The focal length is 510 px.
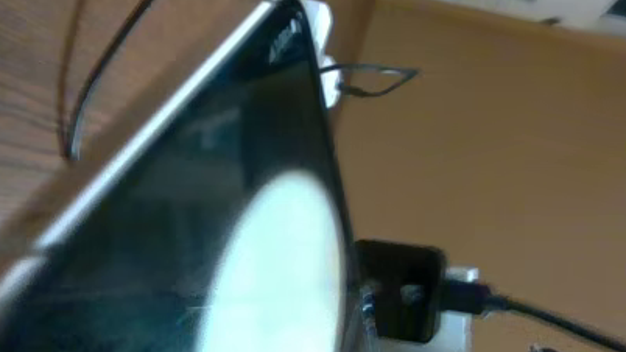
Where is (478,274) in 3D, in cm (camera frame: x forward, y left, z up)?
(84.5, -28.2, -16.8)

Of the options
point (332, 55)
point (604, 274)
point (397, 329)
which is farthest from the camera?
point (604, 274)

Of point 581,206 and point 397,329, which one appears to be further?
point 581,206

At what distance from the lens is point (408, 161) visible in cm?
90.5

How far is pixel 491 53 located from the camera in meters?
0.891

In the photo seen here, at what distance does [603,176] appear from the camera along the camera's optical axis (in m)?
0.814

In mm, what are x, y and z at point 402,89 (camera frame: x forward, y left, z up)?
(927, -164, 158)

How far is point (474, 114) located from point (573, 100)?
0.538 feet

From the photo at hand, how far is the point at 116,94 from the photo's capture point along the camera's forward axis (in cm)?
28.2

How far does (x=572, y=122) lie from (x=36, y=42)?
0.831 metres

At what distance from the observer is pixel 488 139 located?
0.870 metres

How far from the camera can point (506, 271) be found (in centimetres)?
83.3

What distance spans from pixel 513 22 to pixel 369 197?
0.399 meters

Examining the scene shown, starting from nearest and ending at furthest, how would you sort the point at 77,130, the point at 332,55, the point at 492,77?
1. the point at 77,130
2. the point at 332,55
3. the point at 492,77

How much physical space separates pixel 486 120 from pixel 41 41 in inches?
30.60

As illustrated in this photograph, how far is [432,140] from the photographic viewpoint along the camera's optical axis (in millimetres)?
898

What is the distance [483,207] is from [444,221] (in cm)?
7.0

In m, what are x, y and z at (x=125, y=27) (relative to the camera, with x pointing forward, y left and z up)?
(0.273, 0.099, 0.079)

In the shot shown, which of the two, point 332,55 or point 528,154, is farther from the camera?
point 528,154

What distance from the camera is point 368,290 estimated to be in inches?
9.11

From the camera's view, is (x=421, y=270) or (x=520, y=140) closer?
(x=421, y=270)

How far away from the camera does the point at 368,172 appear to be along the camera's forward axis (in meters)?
0.927

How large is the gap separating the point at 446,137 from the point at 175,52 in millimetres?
651
